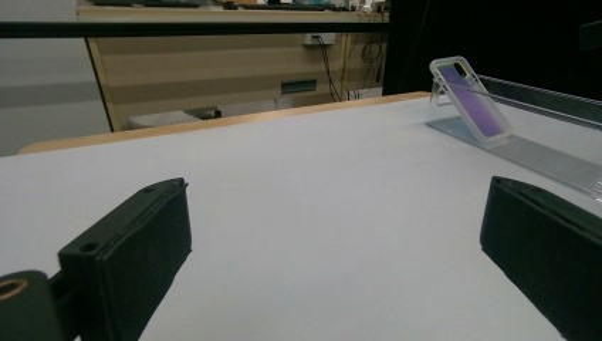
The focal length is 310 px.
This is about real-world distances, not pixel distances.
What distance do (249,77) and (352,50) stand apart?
59.6 cm

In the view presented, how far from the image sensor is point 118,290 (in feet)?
0.199

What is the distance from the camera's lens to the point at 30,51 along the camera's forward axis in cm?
105.1

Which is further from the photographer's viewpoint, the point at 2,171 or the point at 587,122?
the point at 587,122

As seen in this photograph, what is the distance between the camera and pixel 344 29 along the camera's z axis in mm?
1294

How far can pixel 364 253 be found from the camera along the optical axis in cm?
23.6

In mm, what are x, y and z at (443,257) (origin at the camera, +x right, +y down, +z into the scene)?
(108, 66, 233)

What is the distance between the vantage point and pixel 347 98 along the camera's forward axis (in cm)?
179.8

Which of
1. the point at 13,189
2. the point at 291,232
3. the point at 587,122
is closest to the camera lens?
the point at 291,232

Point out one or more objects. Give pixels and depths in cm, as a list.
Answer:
- phone (470, 98): 43.6 cm

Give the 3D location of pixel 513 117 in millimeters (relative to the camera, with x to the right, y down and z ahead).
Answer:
(303, -77, 438)

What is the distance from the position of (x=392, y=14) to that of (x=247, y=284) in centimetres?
155.6

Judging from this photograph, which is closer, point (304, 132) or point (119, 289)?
point (119, 289)

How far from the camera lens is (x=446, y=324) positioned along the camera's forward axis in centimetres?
18.4

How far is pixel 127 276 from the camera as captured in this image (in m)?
0.063

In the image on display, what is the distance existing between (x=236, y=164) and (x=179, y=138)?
0.111 meters

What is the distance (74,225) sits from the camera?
255mm

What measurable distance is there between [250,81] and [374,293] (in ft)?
4.698
